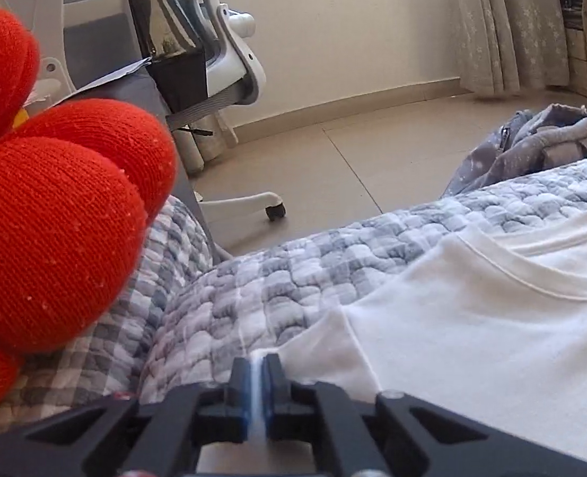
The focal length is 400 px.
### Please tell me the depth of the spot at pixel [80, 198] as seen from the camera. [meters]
0.183 m

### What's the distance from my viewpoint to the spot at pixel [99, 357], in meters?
0.233 m

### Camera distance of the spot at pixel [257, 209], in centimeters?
112.4 cm

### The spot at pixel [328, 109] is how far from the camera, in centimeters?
191.8 cm

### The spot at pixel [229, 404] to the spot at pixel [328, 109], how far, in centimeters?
195.7 cm

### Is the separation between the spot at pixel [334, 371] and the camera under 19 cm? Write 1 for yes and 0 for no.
1

